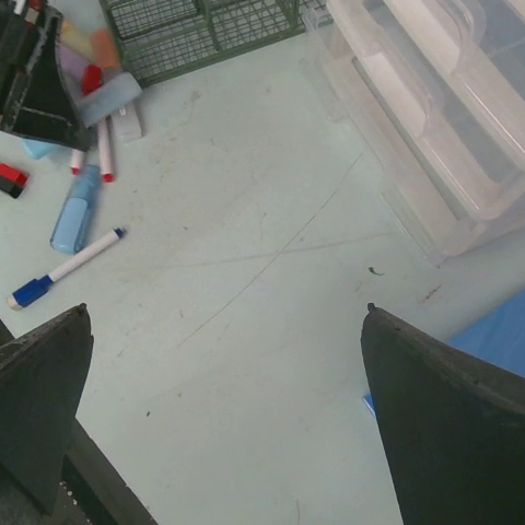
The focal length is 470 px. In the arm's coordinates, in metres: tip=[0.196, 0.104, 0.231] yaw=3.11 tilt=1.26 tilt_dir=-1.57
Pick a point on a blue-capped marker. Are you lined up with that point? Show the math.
Blue-capped marker: pixel (34, 289)
Spot straight below the gripper: (254, 389)
Gap right in the picture ≈ -0.183 m
Gap up in the picture ≈ 0.082 m
Picture right, in the arm's axes = (cos(yaw), sin(yaw)) = (cos(3.11), sin(3.11)) = (-1.000, 0.032)
Picture up, in the arm's axes = (-sin(yaw), cos(yaw)) = (-0.032, -1.000)
Move = gap right × picture right + gap up × picture up = -0.183 × (-1.000, 0.032) + 0.082 × (-0.032, -1.000) = (0.180, -0.088) m
Target = tip + move = (0.196, 0.104) + (0.180, -0.088) = (0.376, 0.016) m
Distance to move = √(0.180² + (-0.088)²) = 0.200 m
Lined up (within 0.02 m)? 0.200 ≥ 0.02, so no
